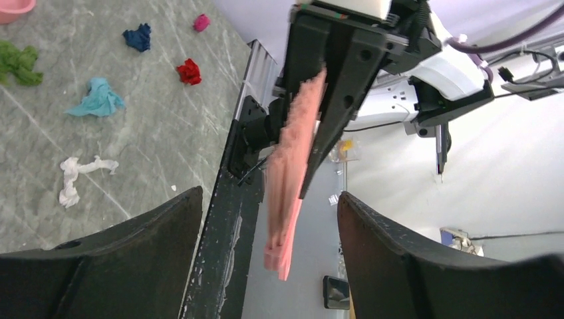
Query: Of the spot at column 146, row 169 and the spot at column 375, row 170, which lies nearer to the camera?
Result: The spot at column 146, row 169.
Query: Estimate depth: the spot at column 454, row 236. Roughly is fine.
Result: 1.9 meters.
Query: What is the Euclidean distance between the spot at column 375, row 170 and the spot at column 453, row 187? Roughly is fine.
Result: 0.4 meters.
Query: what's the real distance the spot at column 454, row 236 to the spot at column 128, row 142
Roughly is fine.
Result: 2.1 meters.
